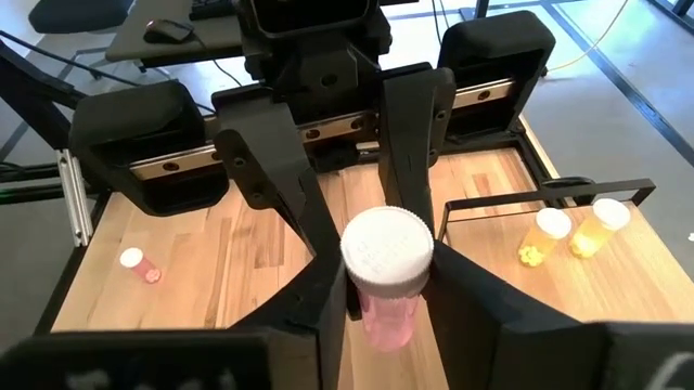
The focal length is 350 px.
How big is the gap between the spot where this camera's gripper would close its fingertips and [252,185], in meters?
0.063

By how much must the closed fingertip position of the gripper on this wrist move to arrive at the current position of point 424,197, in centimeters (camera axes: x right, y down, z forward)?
(1.6, -1.8, 2.2)

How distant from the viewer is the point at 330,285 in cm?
7.4

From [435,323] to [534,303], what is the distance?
0.030m

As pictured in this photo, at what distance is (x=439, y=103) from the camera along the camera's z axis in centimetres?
13.8

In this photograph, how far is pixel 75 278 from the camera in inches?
20.16

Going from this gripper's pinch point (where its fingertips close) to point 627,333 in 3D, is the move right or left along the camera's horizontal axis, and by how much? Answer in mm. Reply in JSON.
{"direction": "right", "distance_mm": 18}

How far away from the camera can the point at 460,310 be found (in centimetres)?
7.4

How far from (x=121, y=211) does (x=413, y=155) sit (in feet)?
2.014

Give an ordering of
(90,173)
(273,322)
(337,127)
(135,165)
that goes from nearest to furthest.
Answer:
1. (273,322)
2. (135,165)
3. (337,127)
4. (90,173)

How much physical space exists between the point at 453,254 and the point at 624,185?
33.6 centimetres

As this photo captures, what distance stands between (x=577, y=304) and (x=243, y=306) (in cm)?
38.6

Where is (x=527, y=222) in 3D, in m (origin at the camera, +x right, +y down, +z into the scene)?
(0.175, 0.027, 0.351)

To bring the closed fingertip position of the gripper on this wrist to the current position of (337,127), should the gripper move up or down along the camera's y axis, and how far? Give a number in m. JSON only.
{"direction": "up", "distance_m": 0.046}

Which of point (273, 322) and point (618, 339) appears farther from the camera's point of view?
point (273, 322)

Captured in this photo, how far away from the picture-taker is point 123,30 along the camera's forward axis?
84.5 centimetres

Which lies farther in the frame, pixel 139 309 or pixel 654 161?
pixel 654 161

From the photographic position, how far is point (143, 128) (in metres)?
0.105

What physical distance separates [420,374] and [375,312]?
34.9 cm

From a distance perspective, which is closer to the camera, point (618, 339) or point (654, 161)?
point (618, 339)

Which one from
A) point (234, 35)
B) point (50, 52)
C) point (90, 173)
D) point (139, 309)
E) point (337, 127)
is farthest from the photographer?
point (50, 52)

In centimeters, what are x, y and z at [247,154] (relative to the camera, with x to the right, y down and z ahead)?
(-3.8, -1.5, 12.5)

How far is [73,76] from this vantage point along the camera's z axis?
7.900 feet

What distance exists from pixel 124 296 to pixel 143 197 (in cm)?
46.1

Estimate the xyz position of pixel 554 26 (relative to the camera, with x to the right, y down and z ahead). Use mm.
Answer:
(1392, -1172, 2407)

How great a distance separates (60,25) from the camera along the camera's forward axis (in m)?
1.816

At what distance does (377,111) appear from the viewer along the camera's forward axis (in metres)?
0.140
